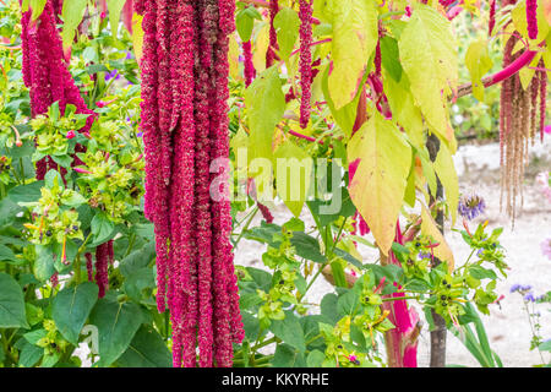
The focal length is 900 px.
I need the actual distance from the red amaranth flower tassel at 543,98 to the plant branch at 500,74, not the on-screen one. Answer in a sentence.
distance from the red amaranth flower tassel at 543,98 to the plant branch at 500,74 is roughly 0.21 metres
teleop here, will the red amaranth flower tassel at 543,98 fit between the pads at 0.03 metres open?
yes
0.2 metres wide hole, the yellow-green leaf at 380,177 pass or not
yes
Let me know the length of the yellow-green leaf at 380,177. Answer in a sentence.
Judging from the image, the yellow-green leaf at 380,177 is about 0.18 metres long.
